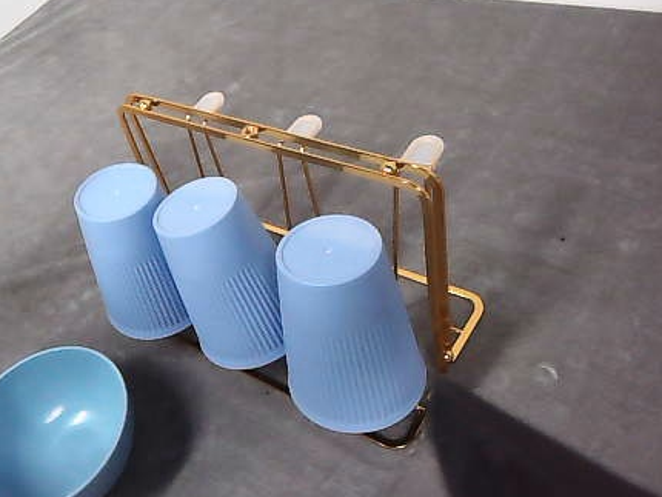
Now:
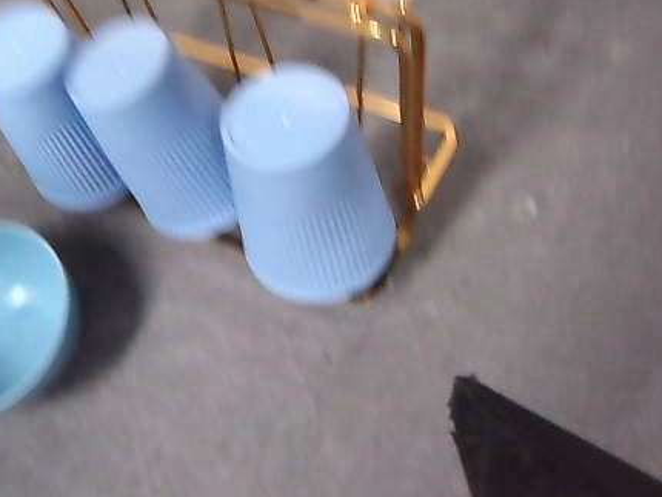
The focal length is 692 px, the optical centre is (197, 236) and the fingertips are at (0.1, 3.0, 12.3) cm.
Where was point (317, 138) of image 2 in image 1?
[354, 265]
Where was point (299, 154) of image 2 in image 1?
[339, 275]
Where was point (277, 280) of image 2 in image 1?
[317, 406]
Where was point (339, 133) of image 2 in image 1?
[373, 261]
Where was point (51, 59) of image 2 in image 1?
[144, 202]
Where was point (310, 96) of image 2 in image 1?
[349, 232]
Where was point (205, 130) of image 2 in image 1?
[261, 268]
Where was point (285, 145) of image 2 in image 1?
[327, 268]
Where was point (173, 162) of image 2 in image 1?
[233, 294]
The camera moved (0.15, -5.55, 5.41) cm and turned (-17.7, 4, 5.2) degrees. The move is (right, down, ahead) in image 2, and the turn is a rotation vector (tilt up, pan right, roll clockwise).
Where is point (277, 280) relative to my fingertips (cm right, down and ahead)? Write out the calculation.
Match in image 1: (317, 406)
Lens distortion: small
With the camera's turn undone = (317, 406) rotated by (17.7, -4, -5.2) degrees = (270, 180)
Disparity in y = 180 - 280 = -100 px
Pixels from centre = 180 - 236 = -56 px
Depth = (focal length × move down - pixels from centre × move ahead) / disparity = (692 × (-5.55) - (-56) × 5.41) / (-100) = (-3840.6 - (-302.96)) / (-100) = -3537.64 / (-100) = 35.4 cm
Right of the camera = (x - centre x) × depth / focal length = (277 - 197) × 35.4 / 692 = 4.1 cm
Down from the camera = (y - centre y) × depth / focal length = (280 - 236) × 35.4 / 692 = 2.3 cm
Offset = (right, down, depth) - fingertips = (4.1, 2.3, 35.4) - (0.1, 3.0, 12.3) = (4.0, -0.7, 23.1) cm
Would closing now pinch that exact spot? no
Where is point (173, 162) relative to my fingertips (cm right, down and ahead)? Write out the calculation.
Match in image 1: (233, 294)
Lens distortion: small
With the camera's turn undone = (233, 294) rotated by (17.7, -4, -5.2) degrees = (180, 76)
Disparity in y = 76 - 162 = -86 px
Pixels from centre = 76 - 236 = -160 px
Depth = (focal length × move down - pixels from centre × move ahead) / disparity = (692 × (-5.55) - (-160) × 5.41) / (-86) = (-3840.6 - (-865.6)) / (-86) = -2975 / (-86) = 34.6 cm
Right of the camera = (x - centre x) × depth / focal length = (173 - 197) × 34.6 / 692 = -1.2 cm
Down from the camera = (y - centre y) × depth / focal length = (162 - 236) × 34.6 / 692 = -3.7 cm
Offset = (right, down, depth) - fingertips = (-1.2, -3.7, 34.6) - (0.1, 3.0, 12.3) = (-1.3, -6.7, 22.3) cm
Would closing now pinch that exact spot? no
